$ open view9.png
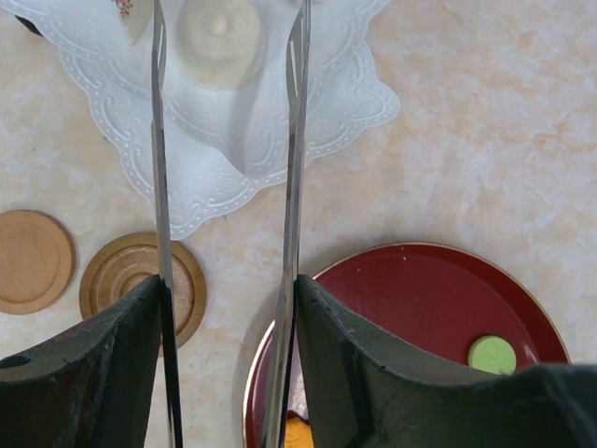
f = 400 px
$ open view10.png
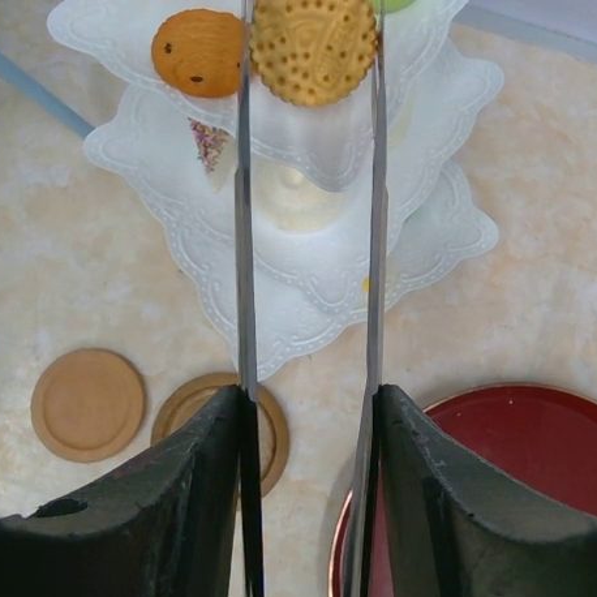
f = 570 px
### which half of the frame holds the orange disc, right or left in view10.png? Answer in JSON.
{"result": "left"}

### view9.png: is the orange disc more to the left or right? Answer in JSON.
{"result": "left"}

